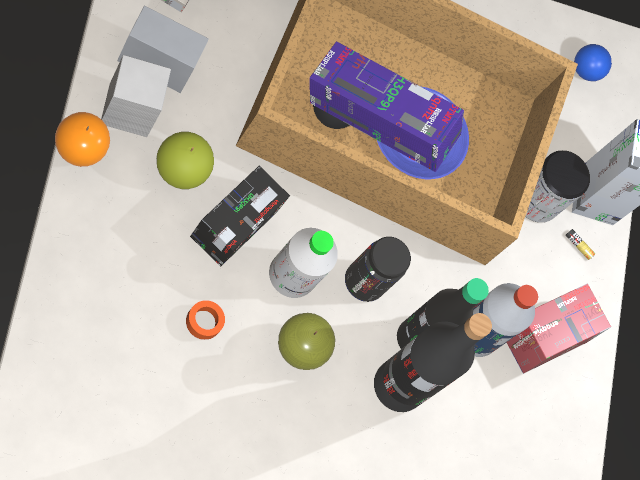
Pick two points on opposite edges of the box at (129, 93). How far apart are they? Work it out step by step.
True span ≈ 7.5 cm
Edges: (109, 88), (162, 103)
Span in pixels = √((162 - 109)² + (103 - 88)²) = 55 px
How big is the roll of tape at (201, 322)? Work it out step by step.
True span ≈ 5.4 cm
Edges: (191, 333), (219, 306)
Span in pixels = √((219 - 191)² + (333 - 306)²) = 39 px
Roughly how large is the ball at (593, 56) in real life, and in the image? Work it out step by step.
True span ≈ 5.4 cm
Edges: (593, 44), (593, 80)
Span in pixels = 80 - 44 = 36 px
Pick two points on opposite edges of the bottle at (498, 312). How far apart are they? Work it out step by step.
True span ≈ 6.3 cm
Edges: (487, 297), (514, 335)
Span in pixels = √((514 - 487)² + (335 - 297)²) = 47 px
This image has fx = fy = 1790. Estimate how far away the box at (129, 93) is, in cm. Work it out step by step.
Depth = focal length · true span / span in pixels = 1790 · 7.5 / 55 = 244.1 cm
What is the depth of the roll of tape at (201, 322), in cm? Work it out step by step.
Depth = focal length · true span / span in pixels = 1790 · 5.4 / 39 = 247.8 cm
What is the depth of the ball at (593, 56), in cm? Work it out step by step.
Depth = focal length · true span / span in pixels = 1790 · 5.4 / 36 = 268.5 cm
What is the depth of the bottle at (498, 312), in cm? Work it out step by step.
Depth = focal length · true span / span in pixels = 1790 · 6.3 / 47 = 239.9 cm
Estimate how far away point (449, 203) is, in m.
2.456
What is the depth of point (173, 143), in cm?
242.3
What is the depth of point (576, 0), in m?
3.772
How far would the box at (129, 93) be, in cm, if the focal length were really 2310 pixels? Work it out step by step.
Depth = focal length · true span / span in pixels = 2310 · 7.5 / 55 = 315.0 cm
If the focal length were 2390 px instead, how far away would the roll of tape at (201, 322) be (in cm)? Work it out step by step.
Depth = focal length · true span / span in pixels = 2390 · 5.4 / 39 = 330.9 cm
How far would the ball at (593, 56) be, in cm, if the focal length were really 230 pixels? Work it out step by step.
Depth = focal length · true span / span in pixels = 230 · 5.4 / 36 = 34.5 cm
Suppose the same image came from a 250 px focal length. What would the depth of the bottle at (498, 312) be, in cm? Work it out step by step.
Depth = focal length · true span / span in pixels = 250 · 6.3 / 47 = 33.5 cm
